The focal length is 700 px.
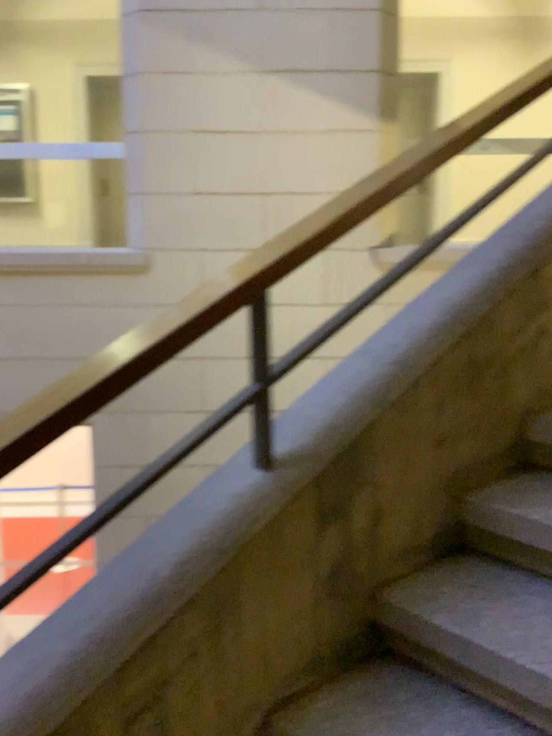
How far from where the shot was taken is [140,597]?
1347mm

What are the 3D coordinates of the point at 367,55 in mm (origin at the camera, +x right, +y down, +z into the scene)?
(624, -2135, 4745)

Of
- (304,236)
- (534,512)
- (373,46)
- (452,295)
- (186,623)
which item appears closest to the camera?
(186,623)

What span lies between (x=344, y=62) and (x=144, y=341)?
161 inches

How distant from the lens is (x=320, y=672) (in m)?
1.57

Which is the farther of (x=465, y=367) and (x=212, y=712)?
(x=465, y=367)

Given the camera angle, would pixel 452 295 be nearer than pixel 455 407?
No

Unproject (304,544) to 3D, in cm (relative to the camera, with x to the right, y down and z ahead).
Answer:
(6, 37, 150)

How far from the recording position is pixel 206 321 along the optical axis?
135cm

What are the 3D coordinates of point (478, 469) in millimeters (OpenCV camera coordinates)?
(540, 270, 1896)

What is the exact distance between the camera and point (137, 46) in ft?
15.5

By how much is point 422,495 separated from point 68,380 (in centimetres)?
94

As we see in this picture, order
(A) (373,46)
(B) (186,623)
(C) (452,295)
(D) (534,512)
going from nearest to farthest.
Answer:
(B) (186,623)
(D) (534,512)
(C) (452,295)
(A) (373,46)

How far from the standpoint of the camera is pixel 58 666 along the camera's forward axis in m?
1.27

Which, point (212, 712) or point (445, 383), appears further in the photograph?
point (445, 383)

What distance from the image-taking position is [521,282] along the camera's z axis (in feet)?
6.40

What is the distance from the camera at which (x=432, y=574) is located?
68.2 inches

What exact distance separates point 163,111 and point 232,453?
3768mm

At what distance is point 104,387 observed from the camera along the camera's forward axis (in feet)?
4.03

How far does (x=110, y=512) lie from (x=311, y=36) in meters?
4.26

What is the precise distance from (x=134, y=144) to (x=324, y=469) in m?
3.94

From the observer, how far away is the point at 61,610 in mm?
1379

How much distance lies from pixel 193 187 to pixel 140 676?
4094 millimetres
